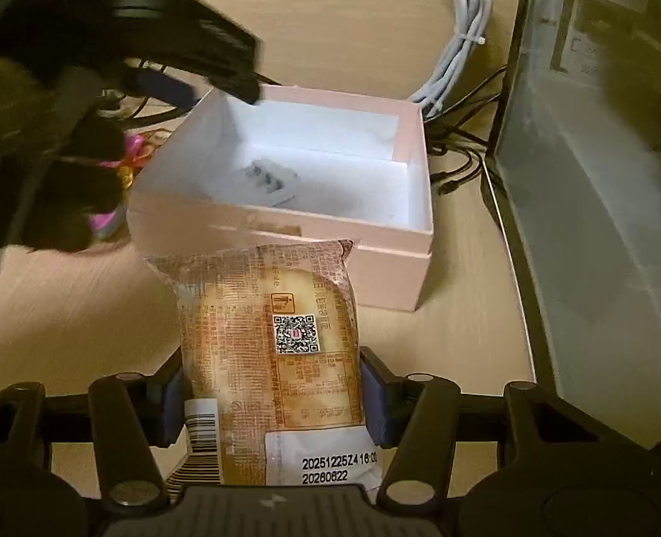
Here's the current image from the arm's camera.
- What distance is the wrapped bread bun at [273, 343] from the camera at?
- The camera is 11.2 cm from the wrapped bread bun at [273, 343].
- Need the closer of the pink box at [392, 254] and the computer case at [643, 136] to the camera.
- the computer case
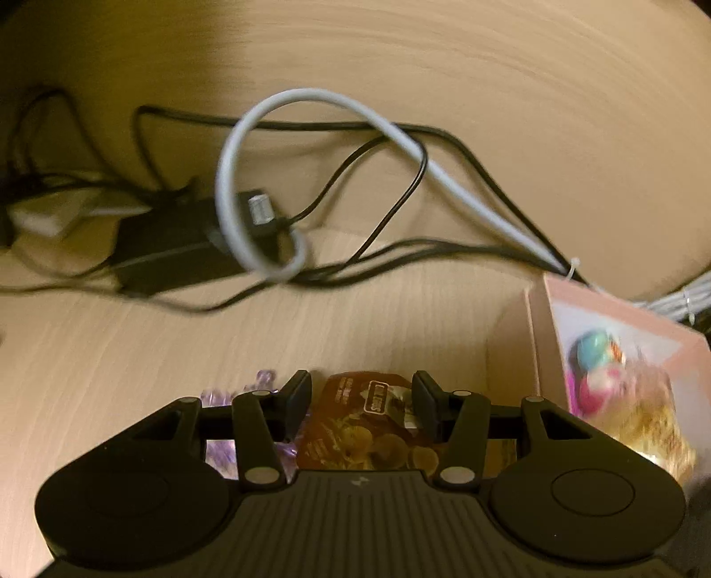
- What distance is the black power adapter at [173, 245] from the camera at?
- The camera is 16.6 cm from the black power adapter at [173, 245].
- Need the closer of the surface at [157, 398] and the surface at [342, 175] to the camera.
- the surface at [157, 398]
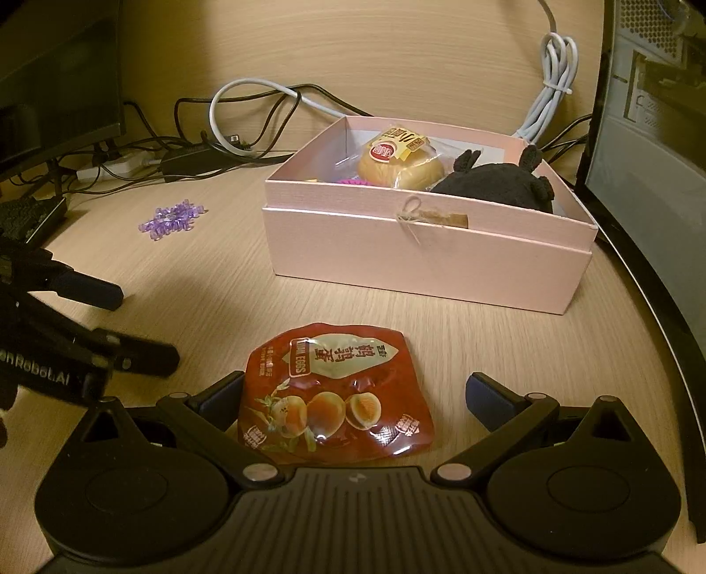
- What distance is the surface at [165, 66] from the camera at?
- The camera is 34.1 cm from the surface at [165, 66].
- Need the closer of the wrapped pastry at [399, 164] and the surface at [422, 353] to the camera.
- the surface at [422, 353]
